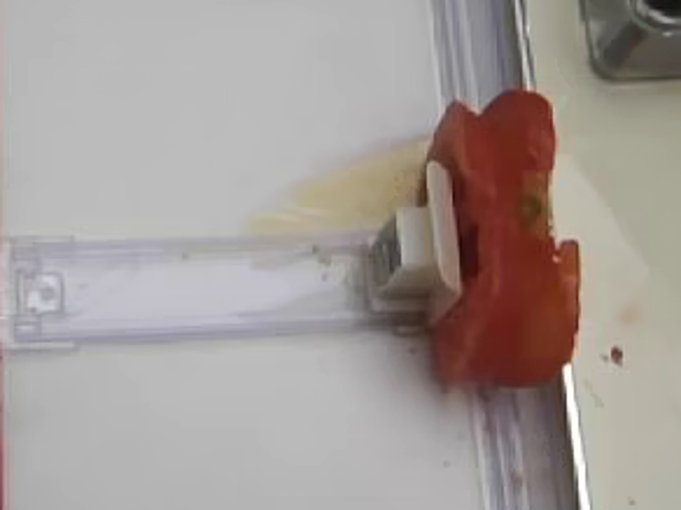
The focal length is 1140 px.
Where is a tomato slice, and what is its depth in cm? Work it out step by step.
Position in the image: (509, 331)
Endpoints: (502, 96), (509, 385)
Span in pixels = √((509 − 502)² + (385 − 96)²) = 289 px
Actual span ≈ 8.8 cm
Depth = focal length × actual span ÷ span in pixels = 1140 × 8.8 ÷ 289 = 34.7 cm
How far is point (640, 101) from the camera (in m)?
0.403
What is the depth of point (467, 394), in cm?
37.8
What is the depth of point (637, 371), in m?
0.381
